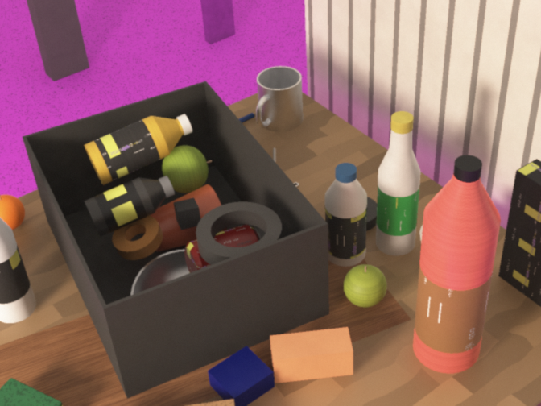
The distance from the camera to the cube at (187, 213) comes out to 1.2 m.
A string stretched from the spot at pixel (95, 256) to the spot at pixel (347, 248) would measure 0.4 m.
Relative to the camera, the spot at pixel (283, 365) sits at a depth of 1.1 m.
Comparing the spot at pixel (373, 118) and the spot at pixel (347, 248), the more distant object is the spot at pixel (373, 118).
The camera sees the spot at pixel (147, 307) at a depth of 1.0 m.
